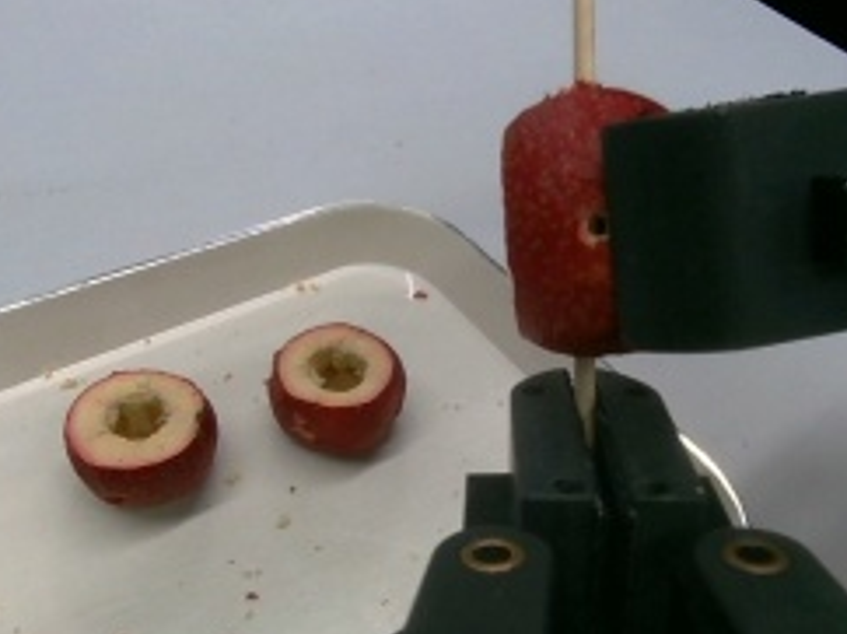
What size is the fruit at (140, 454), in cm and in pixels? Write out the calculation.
Actual size ≈ 3.0 cm
Opposite edges: (140, 369), (140, 506)
Size in the image = 506 - 369 = 137 px
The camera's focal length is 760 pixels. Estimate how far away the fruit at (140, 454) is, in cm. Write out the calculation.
Depth = focal length × actual size / size in the image = 760 × 3.0 / 137 = 16.6 cm
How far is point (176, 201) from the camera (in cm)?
23.2
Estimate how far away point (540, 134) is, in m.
0.078
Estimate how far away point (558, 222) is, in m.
0.077
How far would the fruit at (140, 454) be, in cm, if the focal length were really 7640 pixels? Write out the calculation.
Depth = focal length × actual size / size in the image = 7640 × 3.0 / 137 = 167.3 cm
